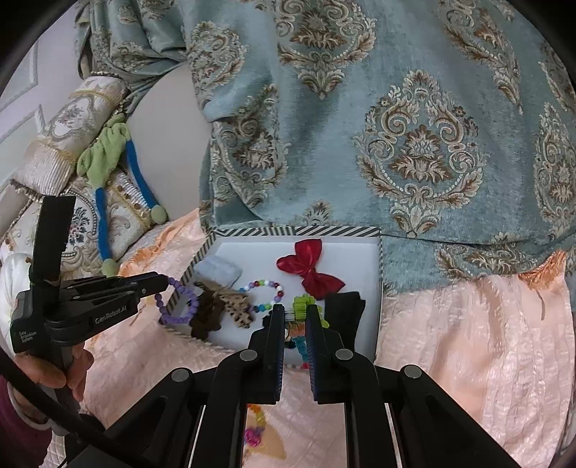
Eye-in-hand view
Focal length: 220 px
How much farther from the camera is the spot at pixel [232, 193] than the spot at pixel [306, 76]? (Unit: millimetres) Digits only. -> 191
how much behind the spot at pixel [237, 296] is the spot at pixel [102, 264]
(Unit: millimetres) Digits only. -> 233
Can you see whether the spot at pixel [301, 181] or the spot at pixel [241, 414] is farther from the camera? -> spot at pixel [301, 181]
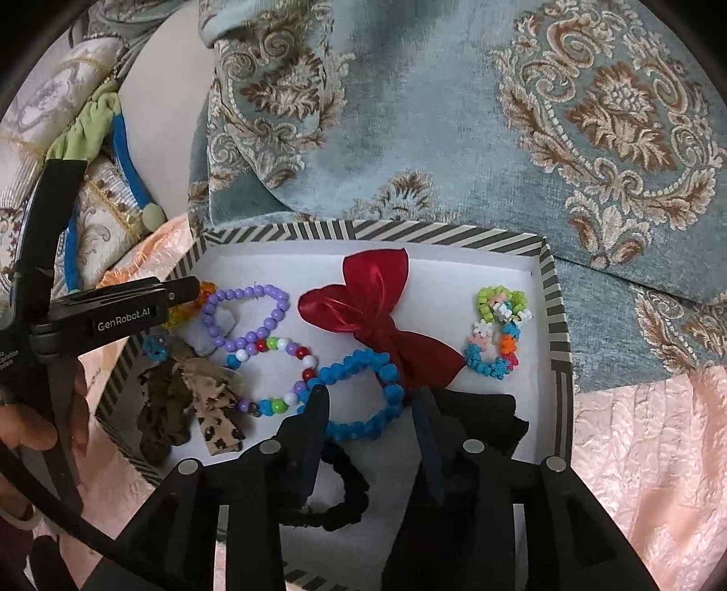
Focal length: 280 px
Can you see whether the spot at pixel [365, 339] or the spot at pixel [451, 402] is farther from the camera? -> spot at pixel [365, 339]
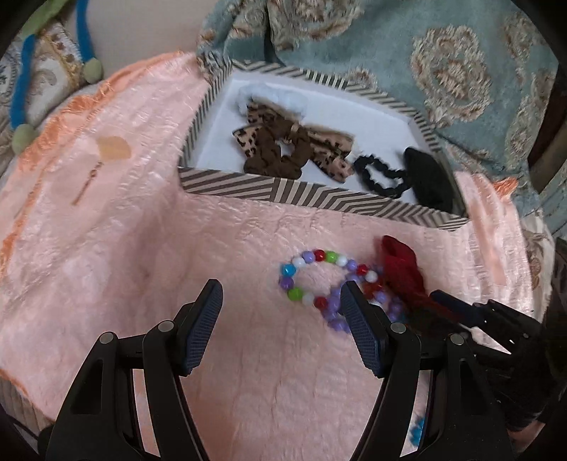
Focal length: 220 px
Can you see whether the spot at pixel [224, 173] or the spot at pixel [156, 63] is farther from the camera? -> spot at pixel [156, 63]
